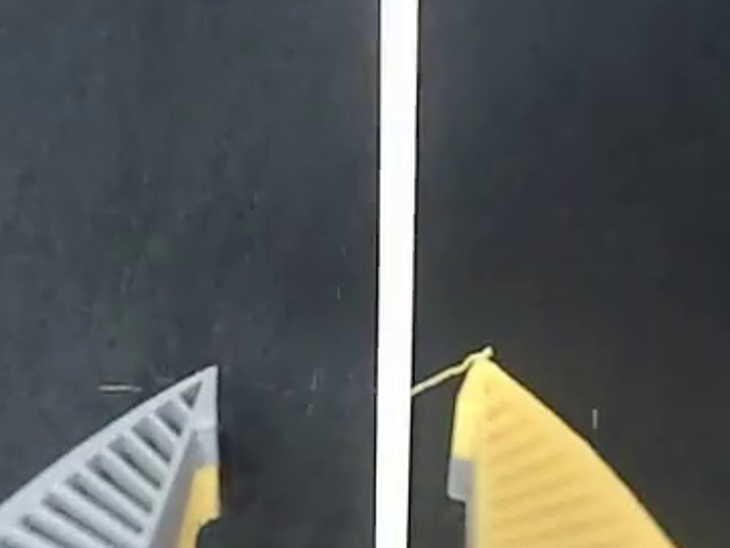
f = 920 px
Question: Estimate, in the real 3D scene, the distance from the spot at pixel (700, 174) to the spot at pixel (720, 342). Give it in centimetres. Round it. Leave out the unit.
Answer: 3

Question: Give the depth of the spot at pixel (395, 205) relative to the camera. Give it in centimetres. Round it. Leave out the unit.
Answer: 16

Question: Does the spot at pixel (700, 174) lie beyond 30 cm of the camera? (Y/N)
Answer: N.

Question: Camera distance of the spot at pixel (540, 205) (centimetres)? Round it. Leave out the unit.
Answer: 16

Question: What distance is the spot at pixel (45, 174) from the camera at (centimetres)? Round it. Leave out the unit.
Answer: 15

Question: depth of the spot at pixel (720, 342)
Give it in centimetres. Round it. Leave out the unit.
Answer: 18

Question: How far away does the spot at pixel (367, 144) sit from the point where this was shot (centimetres)? Round it. Leave out the unit.
Answer: 16

Question: How far does the spot at pixel (227, 274) sit from the spot at pixel (367, 144) (centimetres)? Round it. Leave out the unit.
Answer: 3

